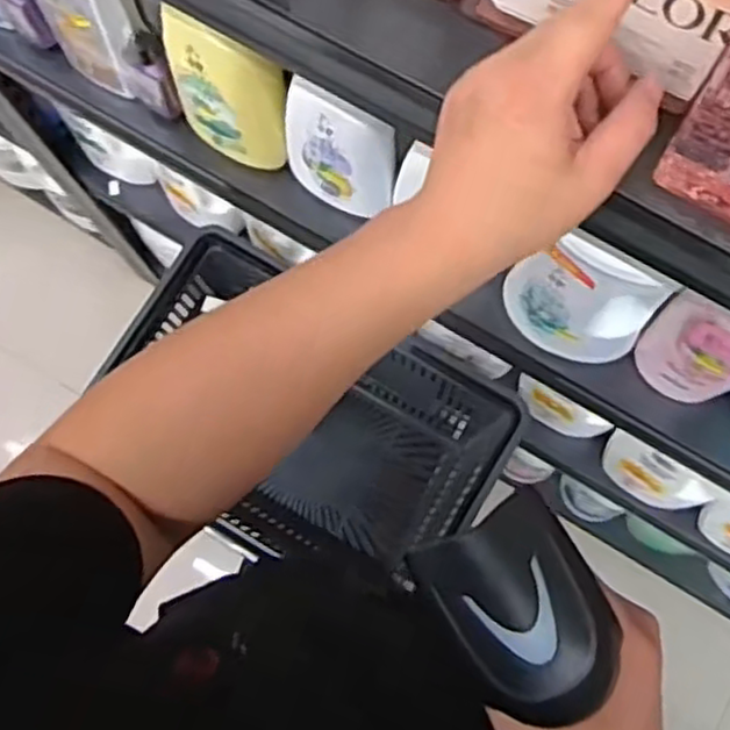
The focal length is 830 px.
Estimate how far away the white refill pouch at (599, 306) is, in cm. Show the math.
Edge pixels: (509, 270), (637, 339)
Physical span ≈ 11.9 cm
Span in pixels = √((637 − 509)² + (339 − 270)²) = 145 px
Depth = focal length × physical span ÷ span in pixels = 830 × 11.9 ÷ 145 = 68.1 cm
